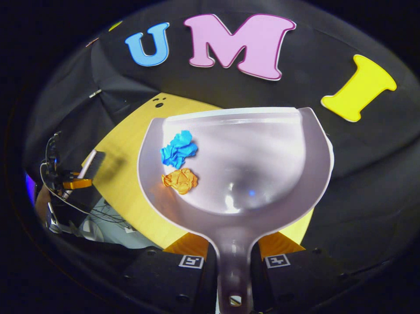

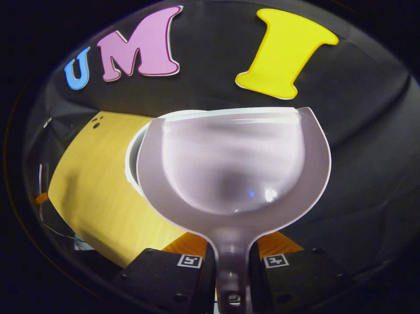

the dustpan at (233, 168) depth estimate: 14.9 cm
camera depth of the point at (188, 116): 16.7 cm
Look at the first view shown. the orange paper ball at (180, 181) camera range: 15.9 cm
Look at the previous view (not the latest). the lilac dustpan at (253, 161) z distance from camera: 15.8 cm
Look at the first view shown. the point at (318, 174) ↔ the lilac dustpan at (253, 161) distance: 7.6 cm
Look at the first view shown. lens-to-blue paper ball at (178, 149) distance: 17.0 cm
